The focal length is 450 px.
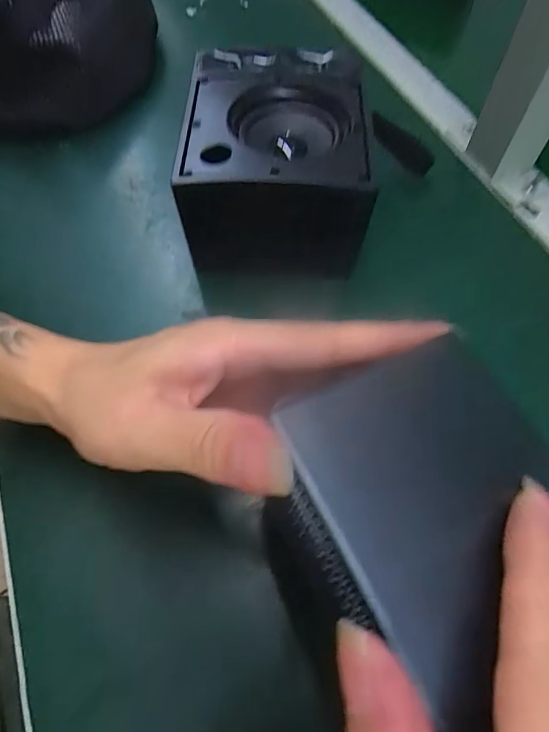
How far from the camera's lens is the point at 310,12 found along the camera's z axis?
1.677 ft

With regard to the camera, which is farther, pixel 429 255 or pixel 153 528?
pixel 429 255

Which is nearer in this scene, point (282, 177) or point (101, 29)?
point (282, 177)

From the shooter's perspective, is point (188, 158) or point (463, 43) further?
point (463, 43)

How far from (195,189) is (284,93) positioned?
0.338 feet

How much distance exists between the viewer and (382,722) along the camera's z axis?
0.10 meters

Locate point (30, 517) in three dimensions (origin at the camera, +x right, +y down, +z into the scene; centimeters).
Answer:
(-14.5, 9.0, 26.4)

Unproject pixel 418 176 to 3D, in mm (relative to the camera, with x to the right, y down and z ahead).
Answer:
(115, -152, 357)

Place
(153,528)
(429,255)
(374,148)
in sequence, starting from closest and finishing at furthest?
(153,528) → (374,148) → (429,255)

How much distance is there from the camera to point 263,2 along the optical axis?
53.4 cm

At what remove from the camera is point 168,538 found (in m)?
0.29

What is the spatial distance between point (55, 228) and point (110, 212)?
3.23 inches

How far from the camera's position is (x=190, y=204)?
0.28m

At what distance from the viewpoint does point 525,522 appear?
0.374ft

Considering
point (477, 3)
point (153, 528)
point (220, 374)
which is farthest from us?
point (477, 3)

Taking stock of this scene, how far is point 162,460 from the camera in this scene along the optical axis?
150 millimetres

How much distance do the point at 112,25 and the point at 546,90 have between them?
44.5cm

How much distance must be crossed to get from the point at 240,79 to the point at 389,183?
137 millimetres

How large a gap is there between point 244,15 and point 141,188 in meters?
0.38

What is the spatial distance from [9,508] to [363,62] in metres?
0.38

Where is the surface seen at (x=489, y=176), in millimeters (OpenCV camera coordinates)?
(177, -156, 365)

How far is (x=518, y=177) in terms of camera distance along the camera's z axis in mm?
362

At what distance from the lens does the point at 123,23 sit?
48.1 centimetres
